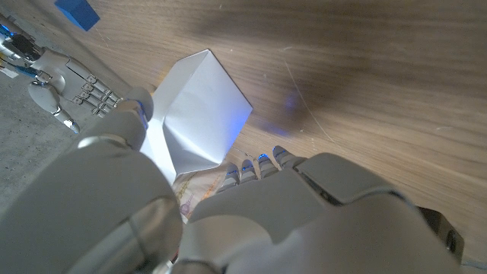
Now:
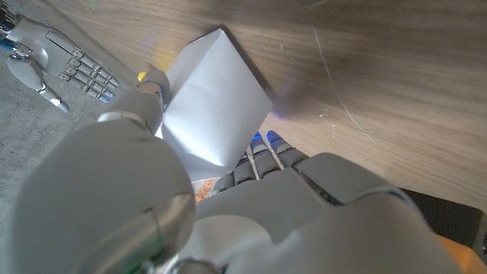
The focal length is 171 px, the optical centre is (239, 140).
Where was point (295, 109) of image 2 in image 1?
[280, 125]
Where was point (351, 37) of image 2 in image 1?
[311, 71]
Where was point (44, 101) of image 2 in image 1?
[47, 119]
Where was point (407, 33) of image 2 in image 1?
[344, 70]
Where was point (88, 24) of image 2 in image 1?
[100, 51]
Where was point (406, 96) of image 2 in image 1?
[356, 113]
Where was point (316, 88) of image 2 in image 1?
[294, 107]
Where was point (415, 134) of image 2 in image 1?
[371, 144]
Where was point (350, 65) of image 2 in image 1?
[314, 90]
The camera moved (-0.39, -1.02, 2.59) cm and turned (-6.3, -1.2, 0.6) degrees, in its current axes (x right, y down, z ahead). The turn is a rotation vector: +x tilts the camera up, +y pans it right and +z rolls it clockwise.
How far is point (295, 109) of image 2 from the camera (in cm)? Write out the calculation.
In image 1: (280, 125)
Lens distortion: small
Without the rotation = (280, 125) rotated by (6.3, 1.2, -0.6) degrees = (284, 105)
Shift in x = 284 - 295 = -11 px
Pixels from centre = 284 - 239 = 45 px
Depth = (focal length * move right - pixels from centre * move ahead) / shift = (171 * (-0.39) - 45 * 2.59) / (-11) = (-66.69 - 116.55) / (-11) = -183.24 / (-11) = 16.7 cm
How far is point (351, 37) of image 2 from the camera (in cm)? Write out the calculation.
In image 1: (311, 71)
Lens distortion: small, but non-square pixels can throw off triangulation
Depth by eye: about 8.3 cm
